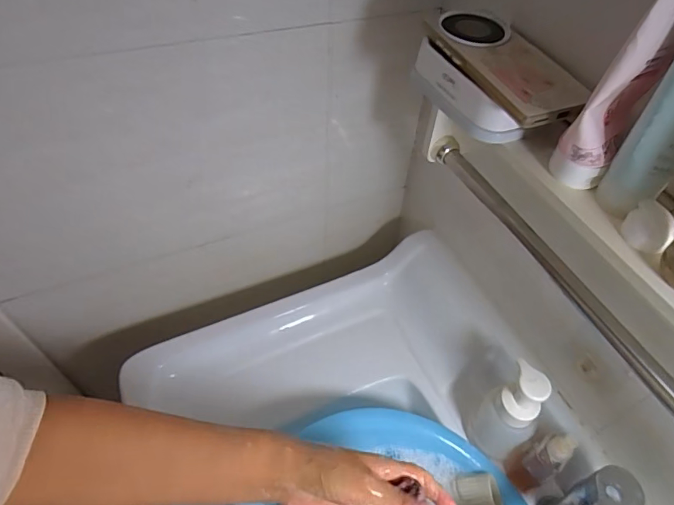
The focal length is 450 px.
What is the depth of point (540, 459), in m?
0.49
